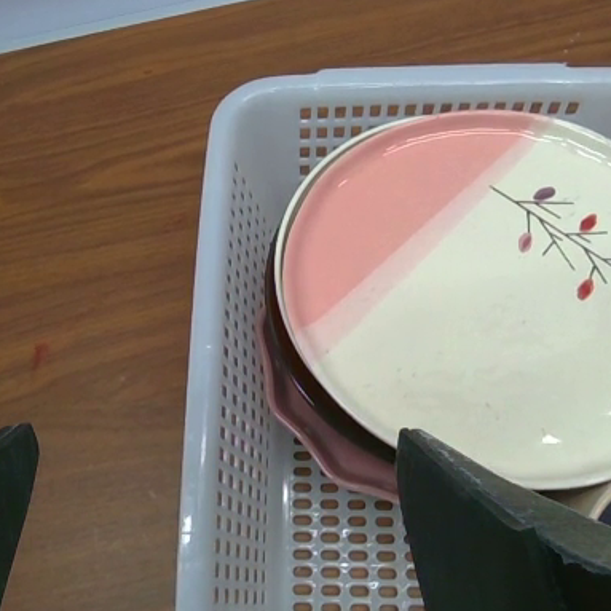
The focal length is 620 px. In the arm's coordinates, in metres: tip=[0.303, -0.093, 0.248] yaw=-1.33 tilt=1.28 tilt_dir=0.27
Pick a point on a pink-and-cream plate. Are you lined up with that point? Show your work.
Pink-and-cream plate: pixel (498, 281)
Spot straight below the gripper: (264, 547)
Offset right in the picture ≈ 0.120 m
Offset up in the picture ≈ 0.113 m
Picture right, in the arm's axes = (cos(yaw), sin(yaw)) = (cos(-1.33), sin(-1.33)) = (0.238, -0.971)
Picture up, in the arm's axes = (-sin(yaw), cos(yaw)) = (0.971, 0.238)
Move = offset right * picture right + offset up * picture up = 0.120 * (0.238, -0.971) + 0.113 * (0.971, 0.238) = (0.138, -0.090) m
Target = tip + move = (0.303, -0.093) + (0.138, -0.090) = (0.441, -0.183) m
Distance to move = sqrt(0.138^2 + (-0.090)^2) = 0.165 m
Lined up (within 0.02 m)? 0.165 >= 0.02, so no
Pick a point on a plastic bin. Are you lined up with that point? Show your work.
Plastic bin: pixel (303, 608)
Spot straight below the gripper: (264, 547)
Offset right in the picture ≈ 0.020 m
Offset up in the picture ≈ -0.030 m
Picture right, in the arm's axes = (cos(yaw), sin(yaw)) = (cos(-1.33), sin(-1.33)) = (0.238, -0.971)
Picture up, in the arm's axes = (-sin(yaw), cos(yaw)) = (0.971, 0.238)
Move = offset right * picture right + offset up * picture up = 0.020 * (0.238, -0.971) + (-0.030) * (0.971, 0.238) = (-0.024, -0.027) m
Target = tip + move = (0.303, -0.093) + (-0.024, -0.027) = (0.279, -0.120) m
Distance to move = sqrt((-0.024)^2 + (-0.027)^2) = 0.036 m
Lined up (within 0.02 m)? 0.036 >= 0.02, so no
